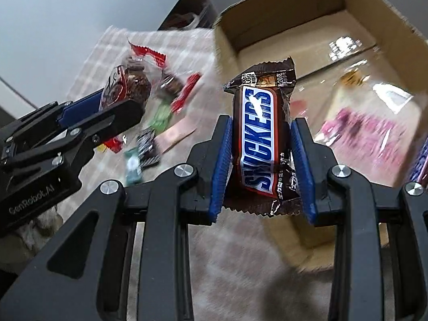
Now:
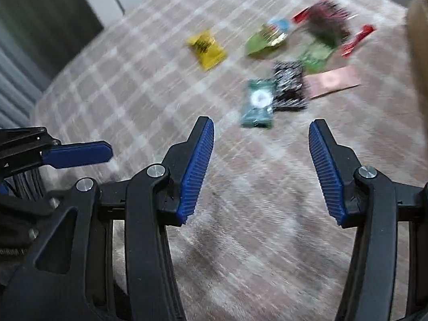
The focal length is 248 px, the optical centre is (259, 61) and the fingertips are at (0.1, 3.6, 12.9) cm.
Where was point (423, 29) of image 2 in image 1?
[225, 61]
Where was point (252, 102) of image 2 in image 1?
[128, 168]
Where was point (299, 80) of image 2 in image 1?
[150, 142]
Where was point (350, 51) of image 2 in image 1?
[180, 104]
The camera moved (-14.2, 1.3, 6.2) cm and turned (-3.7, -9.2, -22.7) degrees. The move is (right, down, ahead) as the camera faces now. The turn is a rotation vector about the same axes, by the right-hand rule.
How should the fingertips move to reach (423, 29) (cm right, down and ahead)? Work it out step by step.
Match in image 1: (225, 61)
Lens distortion: too large to triangulate
Estimated depth ≈ 19.0 cm
Right of the camera ≈ 15.1 cm
Down from the camera ≈ -3.0 cm
From the fingertips = (right, down, depth) − fingertips = (15.1, -3.0, 19.0) − (0.1, 3.6, 12.9) = (15.0, -6.6, 6.1) cm
Between the fingers? no
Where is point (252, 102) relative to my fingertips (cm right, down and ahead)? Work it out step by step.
Match in image 1: (128, 168)
Lens distortion: too large to triangulate
Estimated depth ≈ 21.4 cm
Right of the camera = (x − centre x) × depth / focal length = (252 − 259) × 21.4 / 248 = -0.6 cm
Down from the camera = (y − centre y) × depth / focal length = (102 − 61) × 21.4 / 248 = 3.5 cm
From the fingertips = (right, down, depth) − fingertips = (-0.6, 3.5, 21.4) − (0.1, 3.6, 12.9) = (-0.7, -0.1, 8.5) cm
Between the fingers? no
